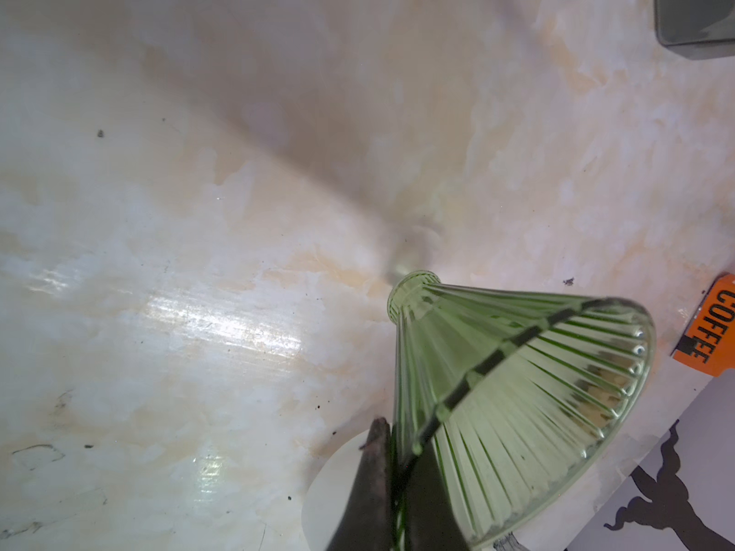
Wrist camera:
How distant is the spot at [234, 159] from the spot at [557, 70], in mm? My estimate is 156 mm.
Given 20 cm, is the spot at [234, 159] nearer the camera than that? yes
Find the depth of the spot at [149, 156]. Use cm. Estimated at 10.7 cm.
